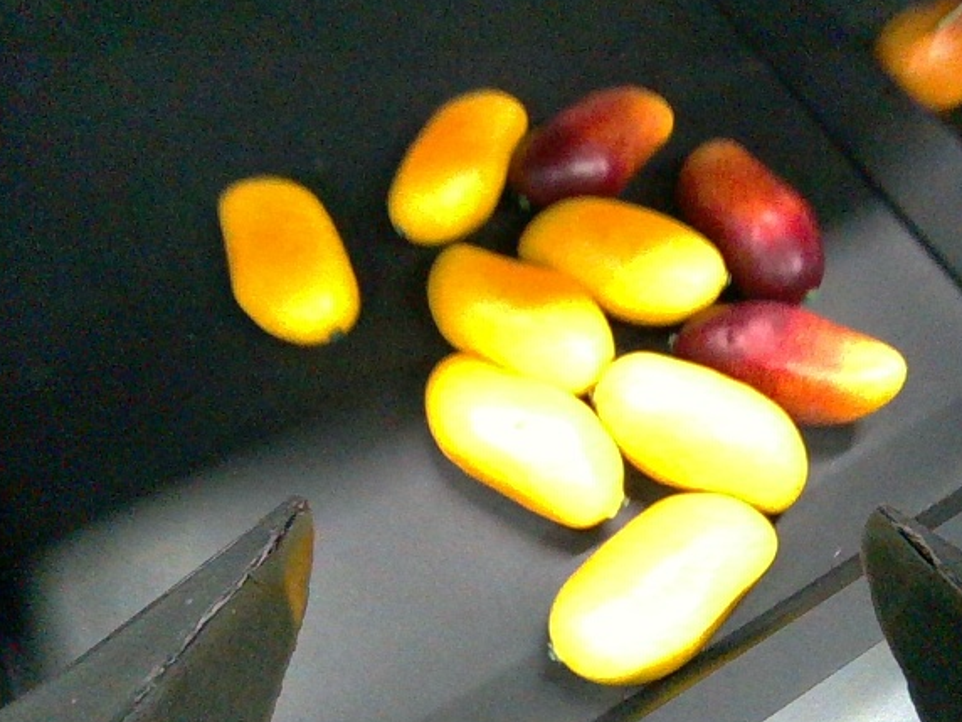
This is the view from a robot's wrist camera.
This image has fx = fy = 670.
(1) Give the sideways, vertical and forward/back distances from the fingertips to the small yellow fruit at pixel (656, 589). Report lengths in mm.
Solution: right by 47, down by 162, forward by 134
(2) how far left-right is the oblong orange-yellow fruit at pixel (290, 266) relative to the hand
Report lengths in mm.
Solution: left by 140
(3) Along the approach direction, how far is the oblong orange-yellow fruit at pixel (290, 266) past the fingertips? Report lengths in mm.
Solution: 266
